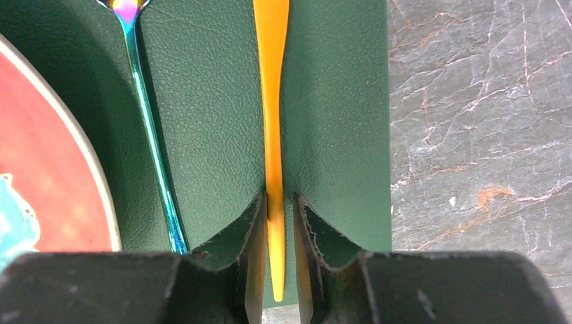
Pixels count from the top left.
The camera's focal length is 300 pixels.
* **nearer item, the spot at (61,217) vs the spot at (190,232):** spot at (61,217)
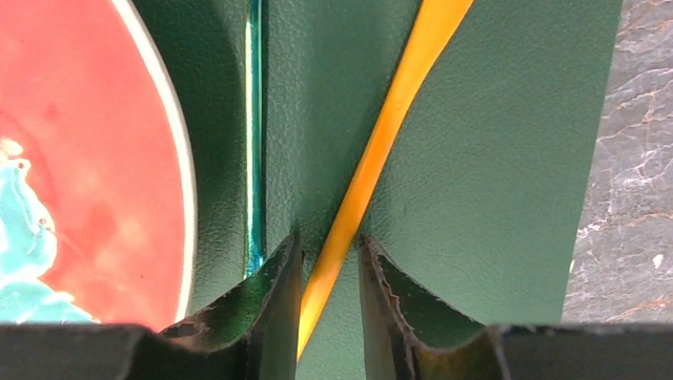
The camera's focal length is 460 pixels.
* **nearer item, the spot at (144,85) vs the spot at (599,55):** spot at (144,85)
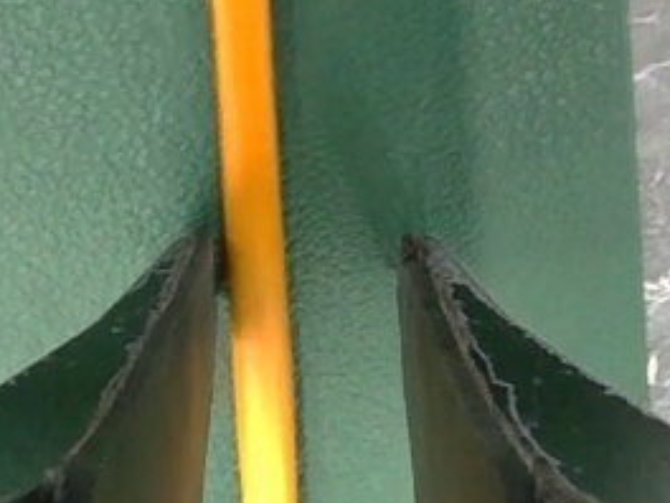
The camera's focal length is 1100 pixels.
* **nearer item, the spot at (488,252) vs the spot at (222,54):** spot at (222,54)
